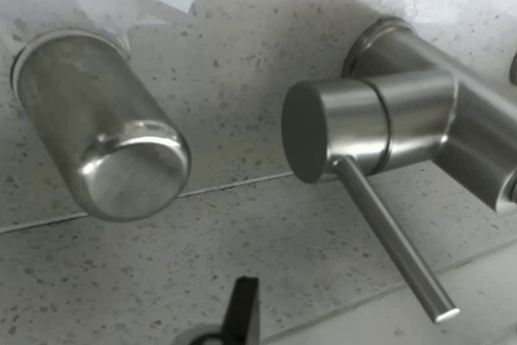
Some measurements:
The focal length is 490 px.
How long is the metal cylinder @ column 115, row 143 from one end to the other?
(1) 8 centimeters
(2) 5 centimeters
(1)
Let's figure out how wide the metal cylinder @ column 115, row 143 is.
(1) 6 centimeters
(2) 4 centimeters
(3) 10 centimeters
(2)
How far away from the viewer does the metal cylinder @ column 115, row 143 sit?
(1) 30 centimeters
(2) 58 centimeters
(3) 15 centimeters
(3)
